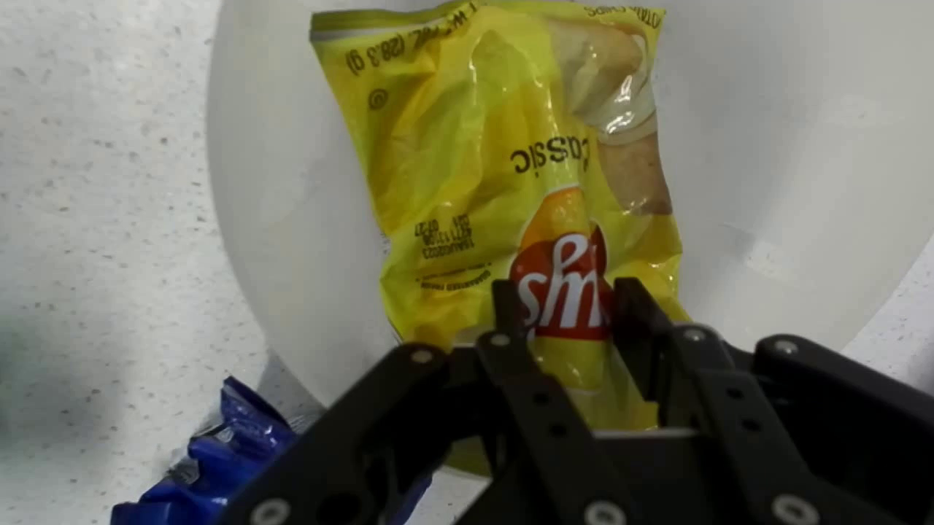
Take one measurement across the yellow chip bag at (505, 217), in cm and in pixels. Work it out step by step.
Actual size ≈ 8.9 cm
Opposite edges: (379, 228), (670, 205)
Size in pixels = √((670 - 379)² + (228 - 205)²) = 292 px
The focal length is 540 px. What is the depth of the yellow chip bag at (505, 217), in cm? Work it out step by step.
Depth = focal length · actual size / size in pixels = 540 · 8.9 / 292 = 16.5 cm
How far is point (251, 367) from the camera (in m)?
0.229
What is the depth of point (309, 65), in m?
0.182
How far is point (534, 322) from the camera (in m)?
0.153
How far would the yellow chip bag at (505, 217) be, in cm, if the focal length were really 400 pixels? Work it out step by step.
Depth = focal length · actual size / size in pixels = 400 · 8.9 / 292 = 12.2 cm
